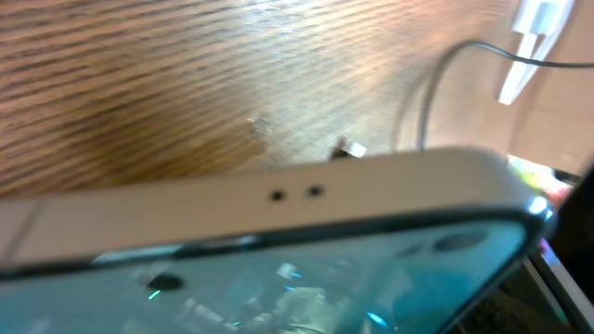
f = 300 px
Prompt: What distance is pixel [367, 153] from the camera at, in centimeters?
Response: 18 cm or so.

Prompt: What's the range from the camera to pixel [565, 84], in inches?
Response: Somewhere near 23 in.

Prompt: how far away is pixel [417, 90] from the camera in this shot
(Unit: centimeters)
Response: Estimated at 19 cm.

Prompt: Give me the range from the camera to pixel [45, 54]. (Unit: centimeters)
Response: Roughly 6 cm from the viewpoint.

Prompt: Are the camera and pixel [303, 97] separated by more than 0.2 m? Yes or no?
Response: no

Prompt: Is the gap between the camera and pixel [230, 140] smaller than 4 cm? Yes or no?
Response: no

